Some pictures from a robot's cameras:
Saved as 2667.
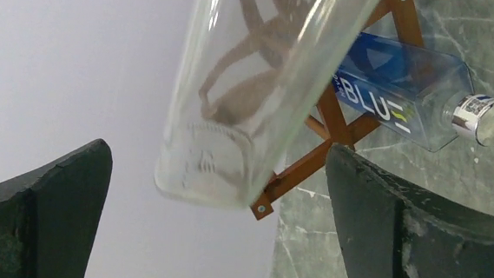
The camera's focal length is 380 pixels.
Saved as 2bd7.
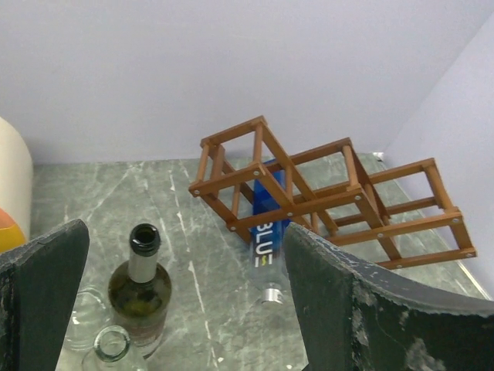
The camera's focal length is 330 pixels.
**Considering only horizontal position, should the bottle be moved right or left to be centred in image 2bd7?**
Right.

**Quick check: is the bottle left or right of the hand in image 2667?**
Right.

